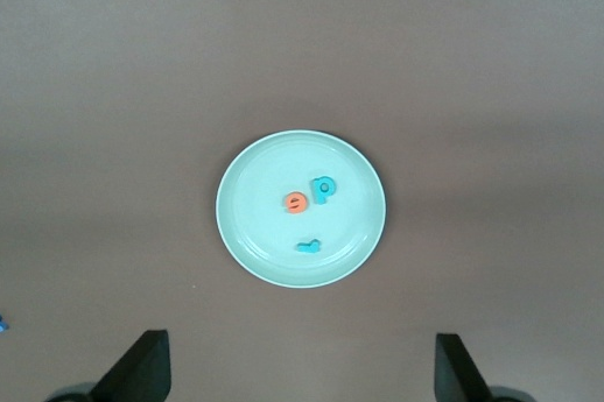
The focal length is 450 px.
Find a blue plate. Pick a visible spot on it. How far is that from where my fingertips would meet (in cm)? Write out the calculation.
Where the fingertips would meet: pixel (306, 343), depth: about 16.4 cm
Blue plate: pixel (301, 199), depth: about 54.5 cm
Forward = object depth - fingertip depth = 54.5 - 16.4 = 38.1 cm
Right of the fingertips: about -3.1 cm
Down from the fingertips: about -3.5 cm
Distance = sqrt(forward^2 + right^2 + down^2) = sqrt(38.1^2 + (-3.1)^2 + (-3.5)^2) = 38.4 cm
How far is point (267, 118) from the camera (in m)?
0.522
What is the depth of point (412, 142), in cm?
53.7
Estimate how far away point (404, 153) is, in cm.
54.0
